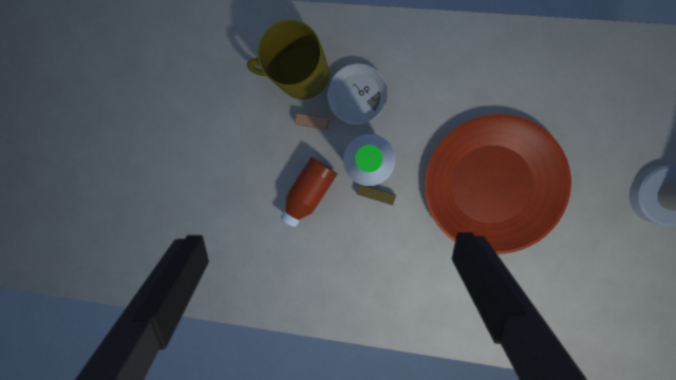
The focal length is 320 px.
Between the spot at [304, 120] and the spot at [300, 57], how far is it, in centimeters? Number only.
10.6
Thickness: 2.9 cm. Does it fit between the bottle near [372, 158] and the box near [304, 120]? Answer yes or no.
yes
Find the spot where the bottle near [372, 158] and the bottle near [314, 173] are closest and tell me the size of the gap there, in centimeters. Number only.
2.1
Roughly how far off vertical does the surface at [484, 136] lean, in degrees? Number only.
68
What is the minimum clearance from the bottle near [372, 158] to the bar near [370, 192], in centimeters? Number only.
0.6
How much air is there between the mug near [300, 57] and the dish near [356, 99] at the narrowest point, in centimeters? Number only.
0.9
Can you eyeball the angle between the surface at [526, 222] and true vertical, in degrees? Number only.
68
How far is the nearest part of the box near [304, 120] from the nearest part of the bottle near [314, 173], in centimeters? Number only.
4.8
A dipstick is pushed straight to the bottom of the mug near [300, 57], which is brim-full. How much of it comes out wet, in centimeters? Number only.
8.5
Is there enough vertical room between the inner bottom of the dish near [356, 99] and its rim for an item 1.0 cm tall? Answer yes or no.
yes
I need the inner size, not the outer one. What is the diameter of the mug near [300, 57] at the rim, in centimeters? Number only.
8.5
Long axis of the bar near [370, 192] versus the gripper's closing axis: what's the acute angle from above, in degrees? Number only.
17
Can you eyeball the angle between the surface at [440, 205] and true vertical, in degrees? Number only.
66
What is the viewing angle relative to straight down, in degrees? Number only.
7
